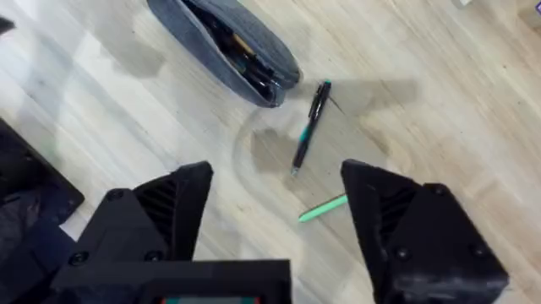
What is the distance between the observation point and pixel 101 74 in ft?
1.480

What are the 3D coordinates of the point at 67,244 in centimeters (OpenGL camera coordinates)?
(-33.2, -15.6, -49.6)

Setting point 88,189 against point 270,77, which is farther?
point 88,189

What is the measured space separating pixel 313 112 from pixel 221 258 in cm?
26.8

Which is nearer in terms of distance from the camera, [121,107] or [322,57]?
[322,57]

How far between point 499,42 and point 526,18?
39 mm

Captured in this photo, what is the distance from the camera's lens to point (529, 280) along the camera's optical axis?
457 mm

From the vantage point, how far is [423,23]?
1.342ft

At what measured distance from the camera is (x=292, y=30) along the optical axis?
0.422m

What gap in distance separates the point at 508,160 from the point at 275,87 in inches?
13.37

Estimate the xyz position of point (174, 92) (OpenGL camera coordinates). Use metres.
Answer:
(-0.144, 0.080, -0.448)

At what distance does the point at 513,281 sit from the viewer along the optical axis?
0.459 m

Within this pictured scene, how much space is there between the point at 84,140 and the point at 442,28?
0.534m

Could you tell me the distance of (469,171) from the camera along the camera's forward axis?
0.437m

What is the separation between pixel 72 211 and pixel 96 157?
0.094 metres

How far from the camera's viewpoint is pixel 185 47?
1.433 feet

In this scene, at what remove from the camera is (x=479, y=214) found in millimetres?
446

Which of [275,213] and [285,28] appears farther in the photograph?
[275,213]

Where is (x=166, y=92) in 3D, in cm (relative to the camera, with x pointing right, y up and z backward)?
(-15.5, 8.0, -44.9)

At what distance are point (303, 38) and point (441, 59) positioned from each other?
18.8cm

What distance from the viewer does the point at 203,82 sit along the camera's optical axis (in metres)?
0.443
